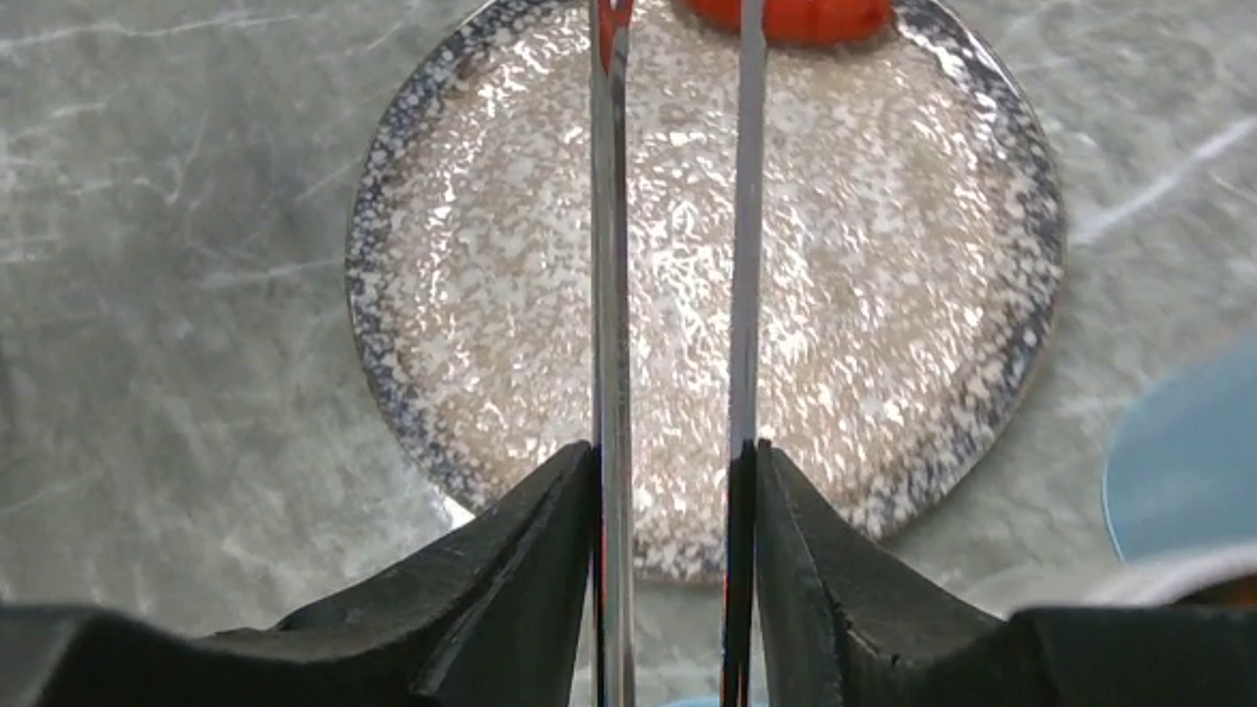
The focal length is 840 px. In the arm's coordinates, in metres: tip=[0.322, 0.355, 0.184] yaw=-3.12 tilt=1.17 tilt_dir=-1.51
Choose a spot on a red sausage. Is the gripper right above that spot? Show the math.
Red sausage: at (816, 5)
Going straight down, the gripper lands at: (731, 538)
Offset right in the picture ≈ 0.036 m
Offset up in the picture ≈ 0.204 m
Picture right, in the arm's axes = (cos(yaw), sin(yaw)) = (cos(-3.12), sin(-3.12)) = (-1.000, -0.022)
Picture up, in the arm's axes = (-sin(yaw), cos(yaw)) = (0.022, -1.000)
Move = offset right × picture right + offset up × picture up = 0.036 × (-1.000, -0.022) + 0.204 × (0.022, -1.000) = (-0.032, -0.205) m
Goal = tip + move = (0.322, 0.355) + (-0.032, -0.205) = (0.290, 0.150) m
Distance to move = √((-0.032)² + (-0.205)²) = 0.207 m
Lined up (within 0.02 m)? 0.207 ≥ 0.02, so no
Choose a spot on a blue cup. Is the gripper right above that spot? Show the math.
Blue cup: at (1245, 448)
Going straight down, the gripper lands at: (731, 538)
Offset right in the picture ≈ 0.136 m
Offset up in the picture ≈ 0.015 m
Picture right, in the arm's axes = (cos(yaw), sin(yaw)) = (cos(-3.12), sin(-3.12)) = (-1.000, -0.022)
Picture up, in the arm's axes = (-sin(yaw), cos(yaw)) = (0.022, -1.000)
Move = offset right × picture right + offset up × picture up = 0.136 × (-1.000, -0.022) + 0.015 × (0.022, -1.000) = (-0.136, -0.018) m
Goal = tip + move = (0.322, 0.355) + (-0.136, -0.018) = (0.186, 0.337) m
Distance to move = √((-0.136)² + (-0.018)²) = 0.137 m
Lined up (within 0.02 m)? 0.137 ≥ 0.02, so no
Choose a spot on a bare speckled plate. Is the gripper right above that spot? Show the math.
Bare speckled plate: at (915, 245)
Going straight down, the gripper lands at: (731, 538)
Offset right in the picture ≈ 0.071 m
Offset up in the picture ≈ 0.112 m
Picture right, in the arm's axes = (cos(yaw), sin(yaw)) = (cos(-3.12), sin(-3.12)) = (-1.000, -0.022)
Picture up, in the arm's axes = (-sin(yaw), cos(yaw)) = (0.022, -1.000)
Move = offset right × picture right + offset up × picture up = 0.071 × (-1.000, -0.022) + 0.112 × (0.022, -1.000) = (-0.069, -0.114) m
Goal = tip + move = (0.322, 0.355) + (-0.069, -0.114) = (0.253, 0.241) m
Distance to move = √((-0.069)² + (-0.114)²) = 0.133 m
Lined up (within 0.02 m)? 0.133 ≥ 0.02, so no
